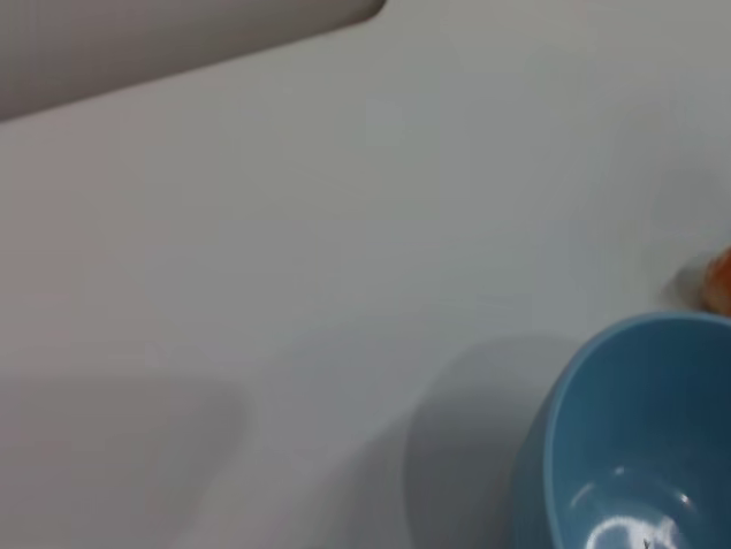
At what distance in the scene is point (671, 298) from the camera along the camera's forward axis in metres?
0.354

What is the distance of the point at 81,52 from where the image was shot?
12.51 inches

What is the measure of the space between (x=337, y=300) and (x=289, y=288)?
21 mm

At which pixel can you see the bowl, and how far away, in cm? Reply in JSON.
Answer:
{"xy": [641, 449], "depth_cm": 26.0}

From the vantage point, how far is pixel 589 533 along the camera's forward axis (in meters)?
0.254

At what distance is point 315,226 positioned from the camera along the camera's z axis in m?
0.314

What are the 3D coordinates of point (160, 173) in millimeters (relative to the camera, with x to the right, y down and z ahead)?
(-89, -44, 304)

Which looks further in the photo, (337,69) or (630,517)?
(337,69)

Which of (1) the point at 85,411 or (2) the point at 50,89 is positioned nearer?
(1) the point at 85,411

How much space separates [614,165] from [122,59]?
10.55 inches

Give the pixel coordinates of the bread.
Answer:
(723,280)

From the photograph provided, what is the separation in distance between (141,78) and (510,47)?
0.732 feet

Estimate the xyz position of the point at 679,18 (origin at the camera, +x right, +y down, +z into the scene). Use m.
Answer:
(0.231, -0.188, 0.524)

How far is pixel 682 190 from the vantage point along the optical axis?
407 mm

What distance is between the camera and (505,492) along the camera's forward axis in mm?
268

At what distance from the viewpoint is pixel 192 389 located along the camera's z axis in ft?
0.833

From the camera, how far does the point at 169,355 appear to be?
25.9 centimetres

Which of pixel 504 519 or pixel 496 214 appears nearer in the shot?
pixel 504 519

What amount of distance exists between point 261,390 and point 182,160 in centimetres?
11.5
